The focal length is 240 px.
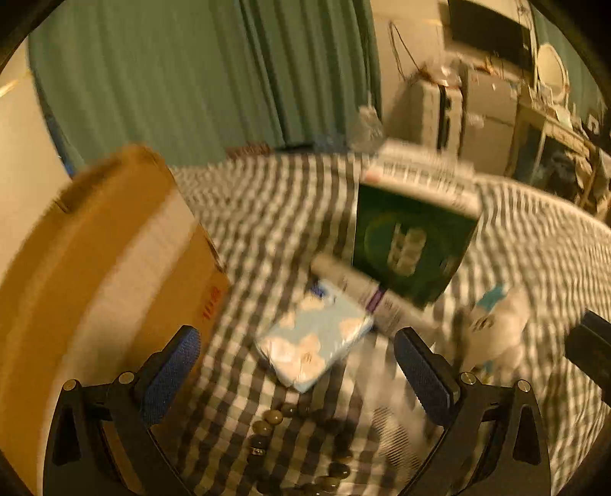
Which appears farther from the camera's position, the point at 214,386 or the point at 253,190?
the point at 253,190

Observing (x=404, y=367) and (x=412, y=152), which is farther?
(x=412, y=152)

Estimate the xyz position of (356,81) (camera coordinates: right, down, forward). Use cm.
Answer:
(43.4, -130.9, 132.2)

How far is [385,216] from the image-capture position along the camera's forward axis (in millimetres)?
130

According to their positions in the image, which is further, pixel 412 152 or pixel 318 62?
pixel 318 62

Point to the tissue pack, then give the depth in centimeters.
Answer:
(315, 340), 14.4 centimeters

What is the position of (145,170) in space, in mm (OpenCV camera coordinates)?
(-78, -46, 96)

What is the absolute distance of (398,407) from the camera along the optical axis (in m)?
0.120

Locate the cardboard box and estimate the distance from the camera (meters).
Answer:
(96,275), 0.073 meters

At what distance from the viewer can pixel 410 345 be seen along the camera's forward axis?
8.5cm

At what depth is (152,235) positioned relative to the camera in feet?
0.350

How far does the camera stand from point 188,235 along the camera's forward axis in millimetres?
136

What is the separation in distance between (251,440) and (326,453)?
0.050 meters

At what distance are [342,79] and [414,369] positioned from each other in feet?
6.146

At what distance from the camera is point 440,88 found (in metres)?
0.870

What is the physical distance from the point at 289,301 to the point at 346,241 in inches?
2.99

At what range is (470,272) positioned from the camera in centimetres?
16.7

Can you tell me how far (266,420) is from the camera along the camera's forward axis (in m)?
0.130

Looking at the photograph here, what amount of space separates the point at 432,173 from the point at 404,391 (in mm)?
137
